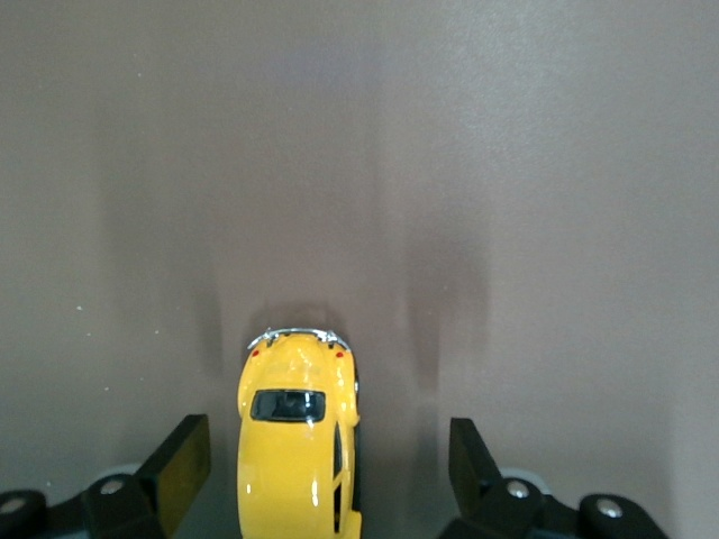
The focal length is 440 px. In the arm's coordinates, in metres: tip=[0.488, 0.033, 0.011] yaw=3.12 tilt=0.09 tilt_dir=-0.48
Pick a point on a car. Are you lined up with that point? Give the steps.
Car: at (298, 439)
Going straight down, the gripper lands at: (333, 429)
Error right in the picture ≈ -0.010 m
Error up in the picture ≈ 0.003 m
Picture right, in the arm's axes = (cos(yaw), sin(yaw)) = (cos(3.12), sin(3.12)) = (-1.000, 0.022)
Picture up, in the arm's axes = (-sin(yaw), cos(yaw)) = (-0.022, -1.000)
Move = error right × picture right + error up × picture up = -0.010 × (-1.000, 0.022) + 0.003 × (-0.022, -1.000) = (0.010, -0.003) m
Goal = tip + move = (0.488, 0.033) + (0.010, -0.003) = (0.498, 0.030) m
Length of the move = √(0.010² + (-0.003)²) = 0.010 m
Lined up (within 0.02 m)? 0.010 < 0.02, so yes
